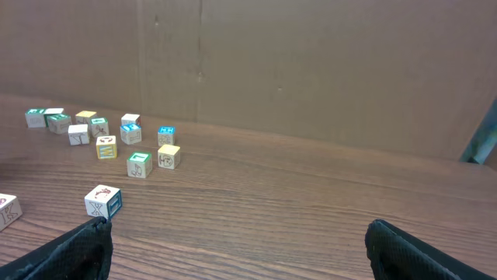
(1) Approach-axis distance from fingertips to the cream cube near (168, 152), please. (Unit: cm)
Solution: About 31.1 centimeters
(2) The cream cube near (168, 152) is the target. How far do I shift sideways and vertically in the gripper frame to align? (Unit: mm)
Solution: Left: 137 millimeters, then down: 130 millimeters
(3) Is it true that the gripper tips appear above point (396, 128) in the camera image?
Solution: No
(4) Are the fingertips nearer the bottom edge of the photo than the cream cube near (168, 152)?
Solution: Yes
